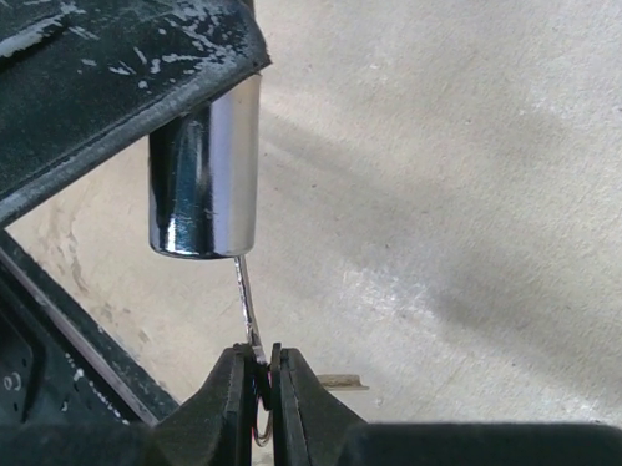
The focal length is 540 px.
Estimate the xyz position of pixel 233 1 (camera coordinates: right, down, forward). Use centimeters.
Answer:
(-1.4, -4.2, 9.8)

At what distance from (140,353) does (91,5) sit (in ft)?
0.800

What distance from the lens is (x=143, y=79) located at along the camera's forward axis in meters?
0.097

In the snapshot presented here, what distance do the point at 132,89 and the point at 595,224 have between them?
137 mm

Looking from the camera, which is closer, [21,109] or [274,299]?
[21,109]

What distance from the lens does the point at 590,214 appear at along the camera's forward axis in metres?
0.166

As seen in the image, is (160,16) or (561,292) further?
(561,292)

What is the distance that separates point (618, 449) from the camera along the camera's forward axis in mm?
34

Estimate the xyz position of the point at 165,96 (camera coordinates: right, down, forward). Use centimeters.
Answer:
(-2.7, -2.5, 9.8)

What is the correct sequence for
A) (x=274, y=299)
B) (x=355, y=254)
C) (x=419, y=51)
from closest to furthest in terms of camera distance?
(x=419, y=51), (x=355, y=254), (x=274, y=299)

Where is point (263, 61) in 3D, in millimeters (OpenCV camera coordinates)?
(-9, -33, 103)

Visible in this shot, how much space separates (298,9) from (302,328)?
0.434 feet

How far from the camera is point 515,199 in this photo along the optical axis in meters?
0.178

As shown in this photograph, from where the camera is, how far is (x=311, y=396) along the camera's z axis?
10.2 centimetres

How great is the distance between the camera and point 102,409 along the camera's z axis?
322mm

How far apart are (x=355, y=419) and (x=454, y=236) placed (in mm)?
113

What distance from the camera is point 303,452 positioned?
0.247 ft

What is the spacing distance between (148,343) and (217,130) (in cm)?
21.7

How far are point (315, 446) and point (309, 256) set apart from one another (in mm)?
152

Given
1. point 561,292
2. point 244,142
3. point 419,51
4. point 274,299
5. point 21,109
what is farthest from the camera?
point 274,299

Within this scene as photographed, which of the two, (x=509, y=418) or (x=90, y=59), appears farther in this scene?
(x=509, y=418)

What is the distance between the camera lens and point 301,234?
229mm

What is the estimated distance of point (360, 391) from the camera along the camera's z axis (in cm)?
21.7
